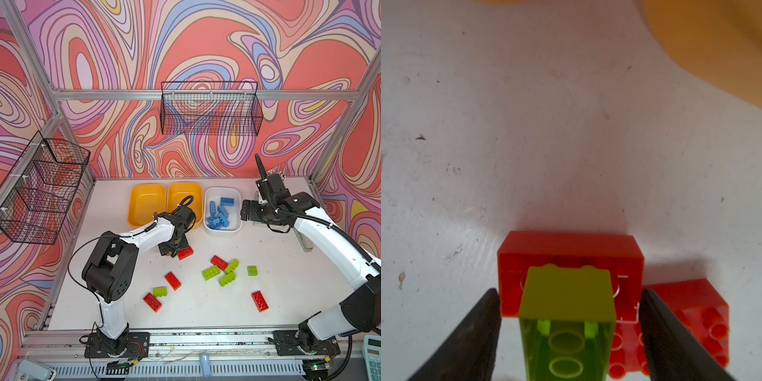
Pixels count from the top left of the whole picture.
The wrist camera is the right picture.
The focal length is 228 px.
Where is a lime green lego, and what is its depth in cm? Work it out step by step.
Position in the image: (566, 302)
Endpoints: (520, 322), (615, 322)
Apparent size = 615 - 520 = 95 px
Real size ≈ 3.2 cm
Distance from the camera = focal length × real size / apparent size = 228 × 3.2 / 95 = 7.7 cm
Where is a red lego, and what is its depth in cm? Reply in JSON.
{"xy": [569, 252], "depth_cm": 10.1}
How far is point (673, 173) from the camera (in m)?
0.11
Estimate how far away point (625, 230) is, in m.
0.12
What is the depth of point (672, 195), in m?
0.12
